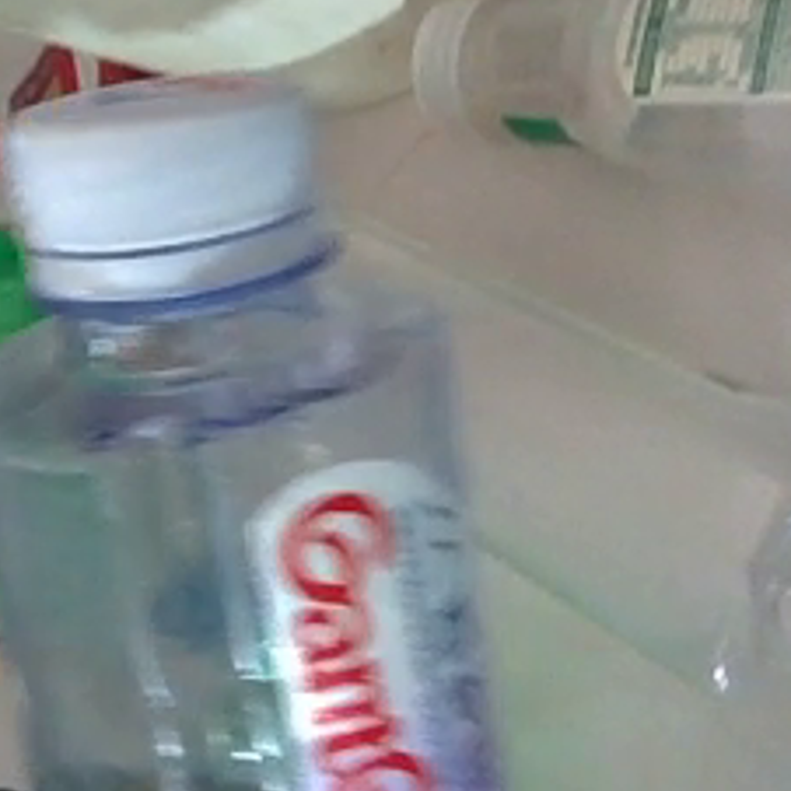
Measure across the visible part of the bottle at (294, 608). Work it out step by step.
Actual span ≈ 5.0 cm
Endpoints: (0, 638), (474, 590)
Span in the image = √((474 - 0)² + (638 - 590)²) = 476 px
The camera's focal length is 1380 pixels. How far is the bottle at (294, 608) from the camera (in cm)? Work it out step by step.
Distance = focal length · actual span / span in the image = 1380 · 5.0 / 476 = 14.5 cm
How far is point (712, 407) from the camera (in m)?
0.331
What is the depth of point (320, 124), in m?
0.445
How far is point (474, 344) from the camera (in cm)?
32.0
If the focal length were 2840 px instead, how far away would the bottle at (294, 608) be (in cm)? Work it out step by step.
Distance = focal length · actual span / span in the image = 2840 · 5.0 / 476 = 29.8 cm
